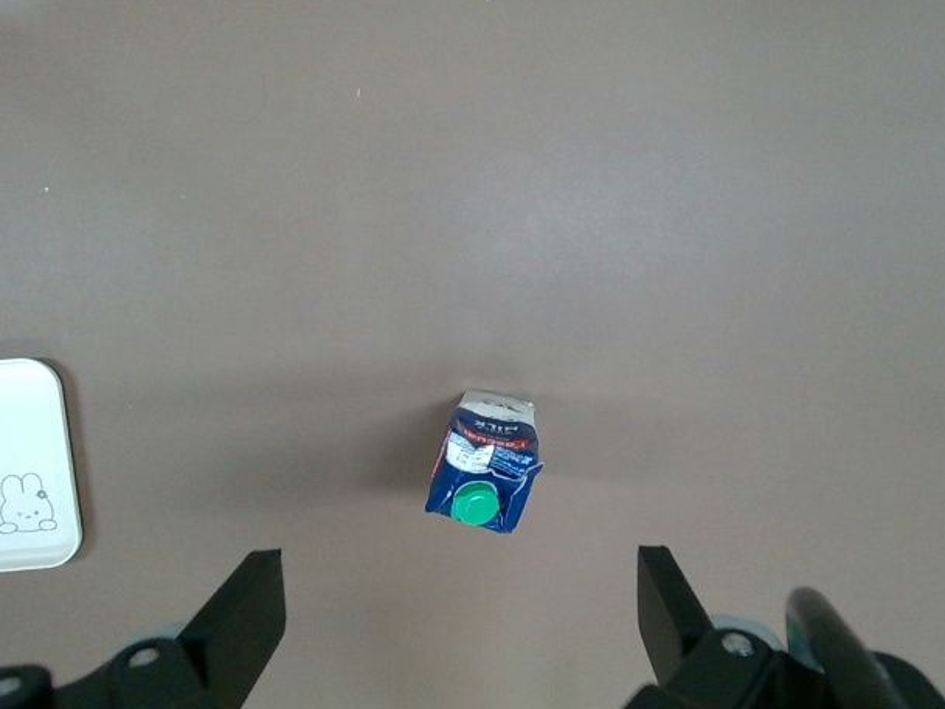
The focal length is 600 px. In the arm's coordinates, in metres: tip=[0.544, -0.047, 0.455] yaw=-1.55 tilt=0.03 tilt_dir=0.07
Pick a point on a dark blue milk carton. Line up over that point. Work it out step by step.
Dark blue milk carton: at (488, 467)
Spot straight below the gripper: (486, 361)
Gap right in the image ~ 0.003 m
Gap up in the image ~ -0.052 m
Image right, in the arm's axes = (cos(yaw), sin(yaw)) = (cos(-1.55), sin(-1.55)) = (0.021, -1.000)
Image up, in the arm's axes = (-sin(yaw), cos(yaw)) = (1.000, 0.021)
Move = gap right * image right + gap up * image up = 0.003 * (0.021, -1.000) + (-0.052) * (1.000, 0.021) = (-0.052, -0.004) m
New position = tip + move = (0.544, -0.047) + (-0.052, -0.004) = (0.492, -0.051) m
Length of the move = sqrt((-0.052)**2 + (-0.004)**2) = 0.052 m
Lined up before the move (within 0.02 m)? 0.052 >= 0.02, so no
